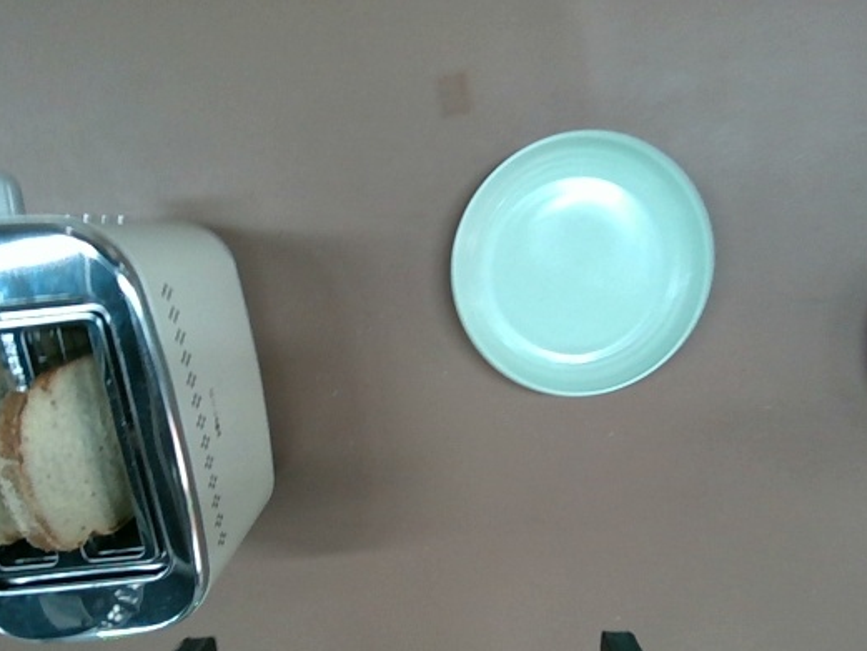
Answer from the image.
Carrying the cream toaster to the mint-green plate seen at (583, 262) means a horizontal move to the right in the frame.
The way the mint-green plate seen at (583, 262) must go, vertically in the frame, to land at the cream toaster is down.
